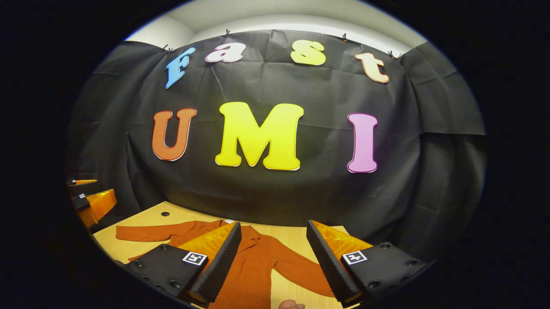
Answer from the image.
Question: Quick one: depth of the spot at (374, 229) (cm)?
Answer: 43.5

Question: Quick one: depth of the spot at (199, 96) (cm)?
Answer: 34.9

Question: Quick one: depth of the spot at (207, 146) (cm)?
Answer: 37.4

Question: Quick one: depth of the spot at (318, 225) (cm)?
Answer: 12.6

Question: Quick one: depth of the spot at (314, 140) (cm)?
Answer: 38.1

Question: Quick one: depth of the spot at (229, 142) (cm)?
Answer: 37.4

